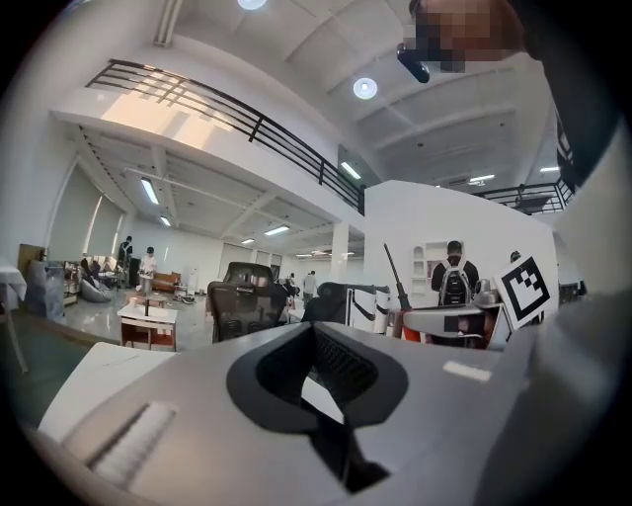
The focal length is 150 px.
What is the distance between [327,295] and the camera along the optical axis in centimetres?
127.3

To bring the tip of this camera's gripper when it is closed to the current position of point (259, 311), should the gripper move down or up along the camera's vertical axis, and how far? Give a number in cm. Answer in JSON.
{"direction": "down", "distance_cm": 35.3}

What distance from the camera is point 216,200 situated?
2.886 m

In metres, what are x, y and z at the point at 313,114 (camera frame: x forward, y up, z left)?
(2.855, 3.328, -0.009)

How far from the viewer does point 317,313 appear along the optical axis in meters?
1.277

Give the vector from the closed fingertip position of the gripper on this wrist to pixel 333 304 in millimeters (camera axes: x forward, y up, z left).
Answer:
(1230, -445, -179)

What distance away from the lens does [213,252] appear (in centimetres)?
496.3

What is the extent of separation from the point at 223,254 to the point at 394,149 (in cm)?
739.9

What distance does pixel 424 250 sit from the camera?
2.372 meters

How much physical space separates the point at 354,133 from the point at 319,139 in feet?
4.973

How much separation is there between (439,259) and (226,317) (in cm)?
308.6

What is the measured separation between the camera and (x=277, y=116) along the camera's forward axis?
2.346 meters

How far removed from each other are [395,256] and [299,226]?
2665mm

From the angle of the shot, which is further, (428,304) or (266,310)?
(428,304)

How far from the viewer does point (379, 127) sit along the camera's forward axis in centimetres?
377.5

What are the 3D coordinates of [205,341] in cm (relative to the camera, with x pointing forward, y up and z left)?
(200.8, -154.6, 184.0)

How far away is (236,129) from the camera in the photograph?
173.9cm

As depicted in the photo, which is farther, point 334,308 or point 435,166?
point 435,166

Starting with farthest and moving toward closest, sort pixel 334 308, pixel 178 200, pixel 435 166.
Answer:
1. pixel 435 166
2. pixel 178 200
3. pixel 334 308

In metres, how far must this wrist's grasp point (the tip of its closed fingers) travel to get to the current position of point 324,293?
1.196

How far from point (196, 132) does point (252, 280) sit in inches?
76.43

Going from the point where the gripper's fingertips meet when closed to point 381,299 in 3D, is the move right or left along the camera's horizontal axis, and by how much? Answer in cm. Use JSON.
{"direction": "right", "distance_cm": 121.4}

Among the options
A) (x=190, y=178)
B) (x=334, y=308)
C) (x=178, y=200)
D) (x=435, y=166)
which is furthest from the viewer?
(x=435, y=166)

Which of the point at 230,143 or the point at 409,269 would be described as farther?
the point at 409,269

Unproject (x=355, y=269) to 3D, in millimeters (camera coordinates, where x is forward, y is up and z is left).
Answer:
(5958, -728, -1754)

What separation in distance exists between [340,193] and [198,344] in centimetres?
408.1

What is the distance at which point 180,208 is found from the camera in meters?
3.224
